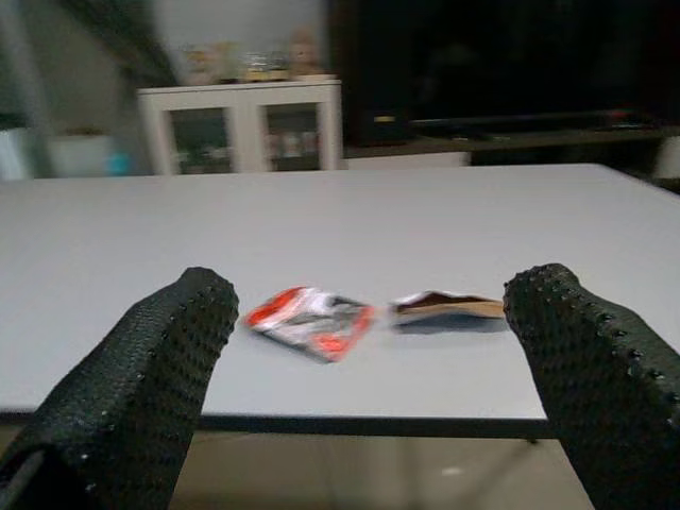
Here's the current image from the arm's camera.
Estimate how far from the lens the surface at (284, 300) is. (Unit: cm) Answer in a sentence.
Relative to the camera, the surface at (284, 300) sits at a depth of 35.8 cm.
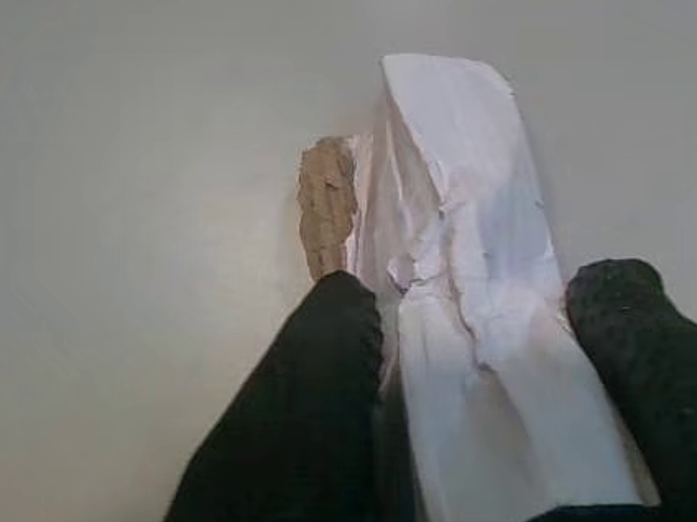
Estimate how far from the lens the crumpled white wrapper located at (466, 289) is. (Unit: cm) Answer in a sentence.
Relative to the camera, the crumpled white wrapper located at (466, 289) sits at a depth of 8.9 cm.
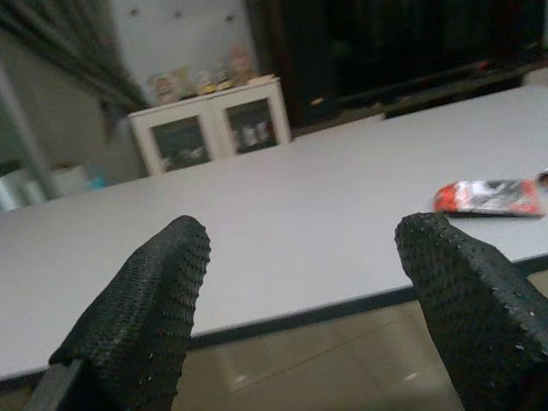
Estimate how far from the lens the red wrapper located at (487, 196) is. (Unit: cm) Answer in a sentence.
Relative to the camera, the red wrapper located at (487, 196) sits at a depth of 36.7 cm.
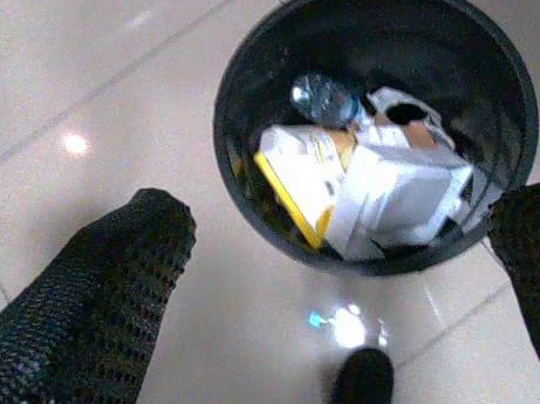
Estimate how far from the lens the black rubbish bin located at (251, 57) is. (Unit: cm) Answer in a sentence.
Relative to the camera, the black rubbish bin located at (251, 57) sits at a depth of 41.1 cm.
